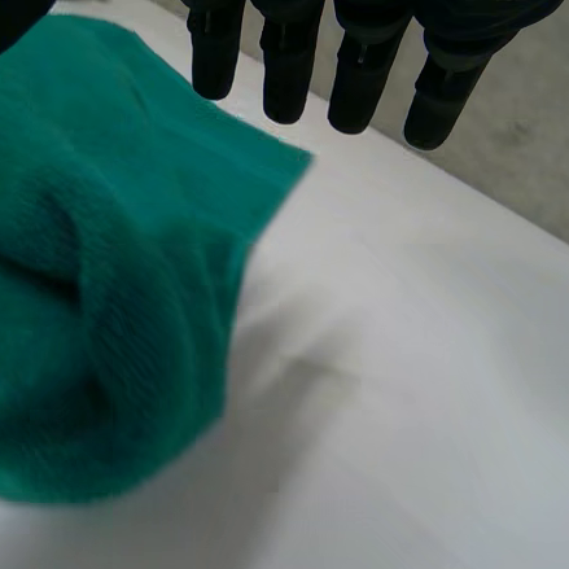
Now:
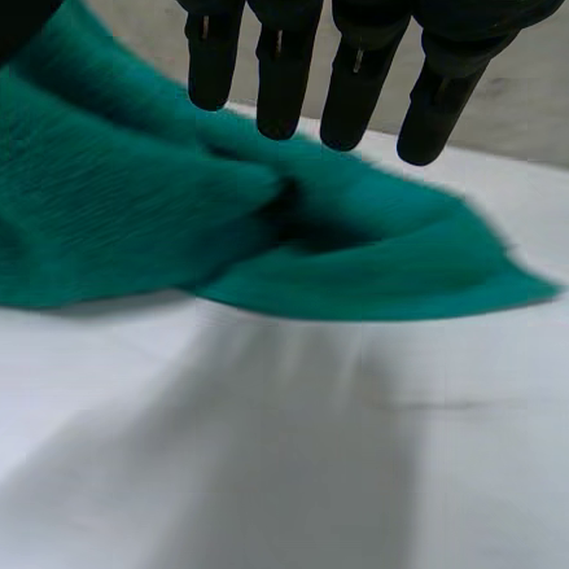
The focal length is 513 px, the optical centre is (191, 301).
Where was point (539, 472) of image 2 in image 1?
[362, 433]
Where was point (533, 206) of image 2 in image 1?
[494, 251]
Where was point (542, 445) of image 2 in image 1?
[376, 417]
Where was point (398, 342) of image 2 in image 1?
[307, 313]
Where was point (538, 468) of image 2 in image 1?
[363, 430]
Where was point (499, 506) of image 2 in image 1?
[317, 443]
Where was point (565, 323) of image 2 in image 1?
[455, 345]
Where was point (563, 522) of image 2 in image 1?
[357, 467]
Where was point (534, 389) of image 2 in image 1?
[396, 381]
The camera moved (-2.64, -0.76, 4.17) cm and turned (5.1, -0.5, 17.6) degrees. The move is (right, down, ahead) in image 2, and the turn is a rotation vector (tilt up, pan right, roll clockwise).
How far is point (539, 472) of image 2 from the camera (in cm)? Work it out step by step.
In image 1: (362, 433)
Lens distortion: too large to triangulate
Depth ≈ 17.1 cm
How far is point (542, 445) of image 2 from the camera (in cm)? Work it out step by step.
In image 1: (376, 417)
Lens distortion: small
With the camera's turn undone = (376, 417) rotated by (-5.1, 0.5, -17.6) degrees = (419, 402)
Disparity in x = 419 − 542 = -123 px
Pixels from centre = 419 − 191 = 228 px
Depth = (focal length × move right − pixels from centre × move ahead) / disparity = (513 × (-2.64) − 228 × 4.17) / (-123) = (-1354.32 − 950.76) / (-123) = -2305.08 / (-123) = 18.7 cm
